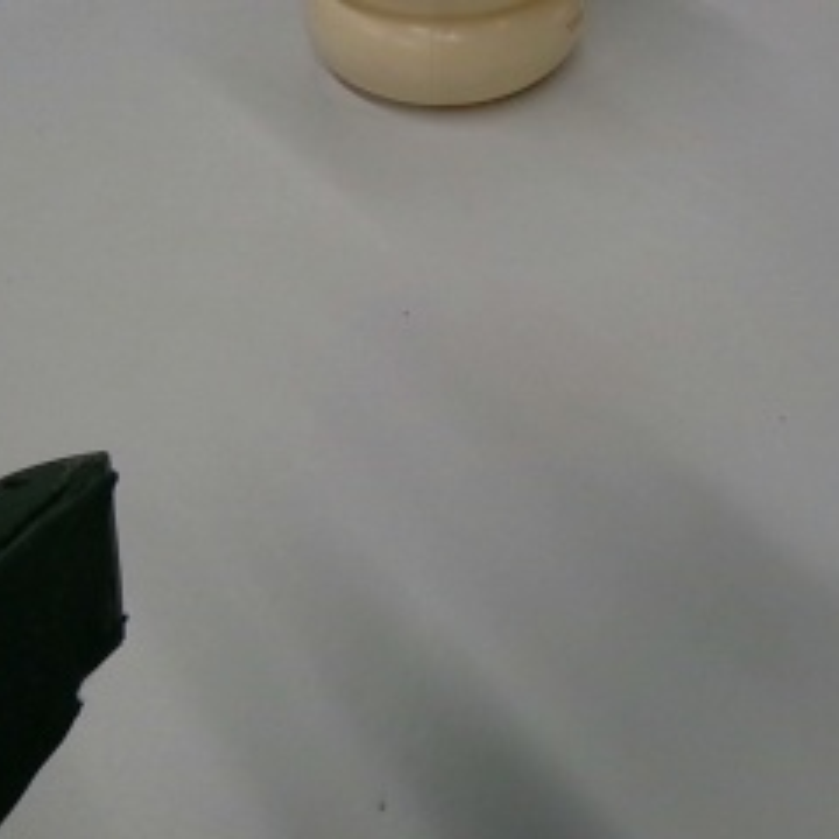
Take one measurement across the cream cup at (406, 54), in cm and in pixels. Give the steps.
Real size ~ 8.6 cm
Edge pixels: (319, 54), (568, 54)
Size in pixels = 568 - 319 = 249 px
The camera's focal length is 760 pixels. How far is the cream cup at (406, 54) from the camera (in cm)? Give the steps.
Distance = focal length * real size / size in pixels = 760 * 8.6 / 249 = 26.2 cm
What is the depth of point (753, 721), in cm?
15.3
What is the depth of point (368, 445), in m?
0.194
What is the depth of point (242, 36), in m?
0.301
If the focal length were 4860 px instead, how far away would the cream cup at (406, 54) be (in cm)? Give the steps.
Distance = focal length * real size / size in pixels = 4860 * 8.6 / 249 = 167.9 cm
